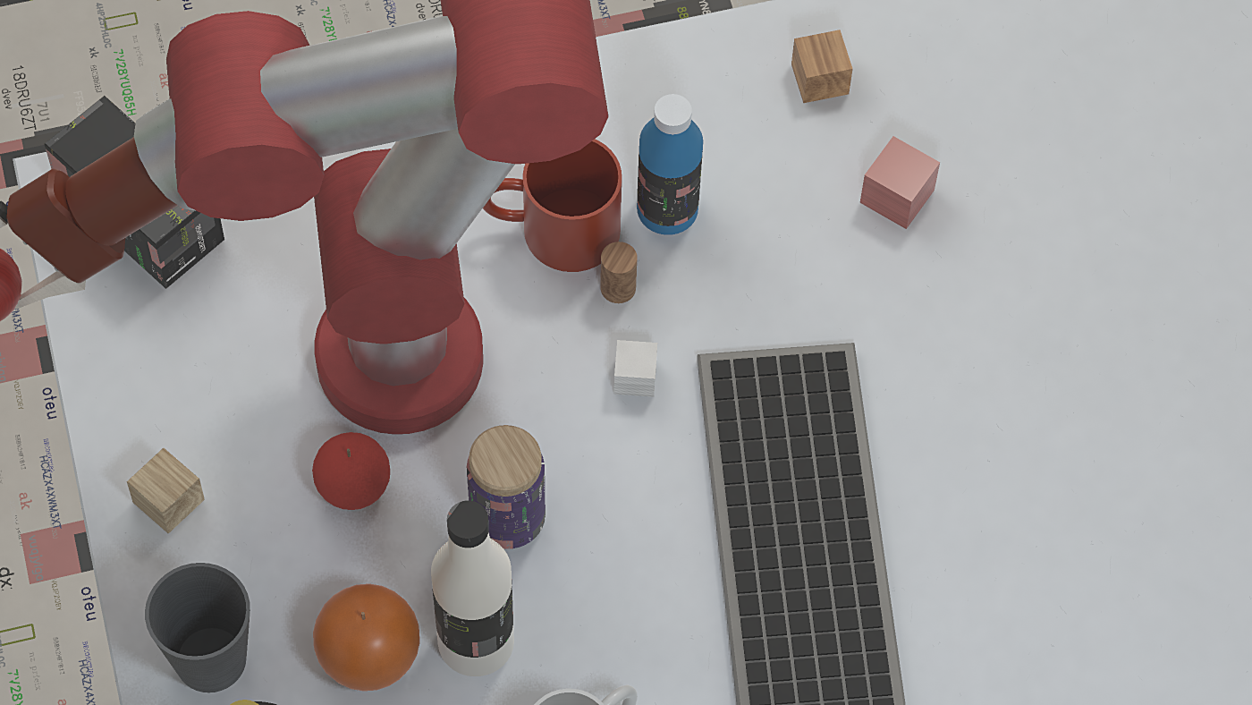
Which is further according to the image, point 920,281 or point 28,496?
point 28,496

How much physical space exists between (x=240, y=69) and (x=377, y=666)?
1.564 feet

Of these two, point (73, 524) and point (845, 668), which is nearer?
point (845, 668)

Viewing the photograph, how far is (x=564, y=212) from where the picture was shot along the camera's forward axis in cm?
261.8

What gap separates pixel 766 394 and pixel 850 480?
0.332ft

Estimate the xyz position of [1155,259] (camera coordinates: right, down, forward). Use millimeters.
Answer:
(446, -79, 2611)

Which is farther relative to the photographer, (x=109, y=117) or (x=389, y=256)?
(x=109, y=117)

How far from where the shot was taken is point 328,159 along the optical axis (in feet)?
8.669

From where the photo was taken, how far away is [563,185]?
2622 millimetres

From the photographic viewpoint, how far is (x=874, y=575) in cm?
245.5

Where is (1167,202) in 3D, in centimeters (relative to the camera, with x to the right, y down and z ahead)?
(46.0, -12.7, 263.7)

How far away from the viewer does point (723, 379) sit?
2.536 metres

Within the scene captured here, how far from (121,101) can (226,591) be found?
1307 millimetres

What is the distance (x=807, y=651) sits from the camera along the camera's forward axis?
2.424 m

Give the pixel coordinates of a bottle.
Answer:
[670, 167]

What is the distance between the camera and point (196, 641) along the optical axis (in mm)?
2434

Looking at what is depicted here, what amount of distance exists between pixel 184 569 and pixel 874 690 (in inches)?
21.23

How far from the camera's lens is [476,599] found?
2300mm
